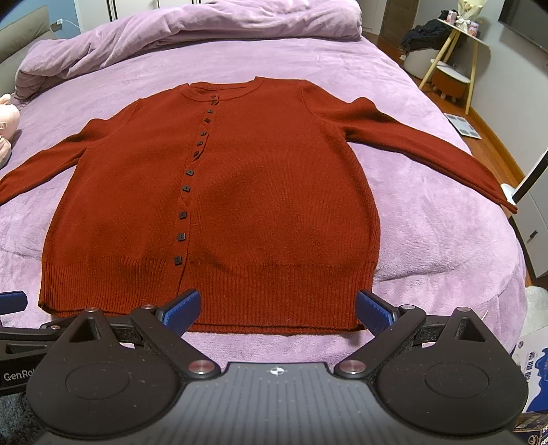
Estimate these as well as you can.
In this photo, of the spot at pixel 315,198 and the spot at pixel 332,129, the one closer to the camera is the spot at pixel 315,198.
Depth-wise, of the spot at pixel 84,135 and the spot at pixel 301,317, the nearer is the spot at pixel 301,317.
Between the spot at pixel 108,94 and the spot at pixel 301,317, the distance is 0.76 metres.
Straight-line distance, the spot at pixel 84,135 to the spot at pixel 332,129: 0.52 metres.
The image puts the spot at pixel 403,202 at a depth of 0.31 metres.
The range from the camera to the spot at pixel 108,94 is 0.54 metres.
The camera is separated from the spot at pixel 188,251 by 0.28 metres.
